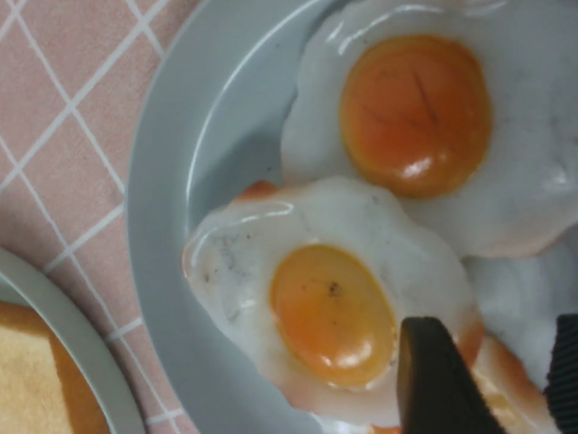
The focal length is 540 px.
Which one is more distant from the lens: the surface at (497, 22) or the surface at (96, 67)?
=> The surface at (96, 67), I'd say.
Answer this for the image: the surface at (368, 398) closer to the camera than the surface at (96, 87)?
=> Yes.
How far is the surface at (439, 35) away from the surface at (96, 87) in metres?
=> Straight line: 0.122m.
Calculate the distance from the surface at (368, 398) to the surface at (96, 67). In metres, please.
=> About 0.139m, straight-line.
How far away does the surface at (344, 316) sit from the point where this was shot in metres?
=> Approximately 0.139m.
How far off is the surface at (344, 316) from the surface at (416, 88) in metres?
=> The distance is about 0.058m.
Tell me the distance between the camera and the surface at (416, 88). In metres, please.
=> The surface at (416, 88) sits about 0.123m away.
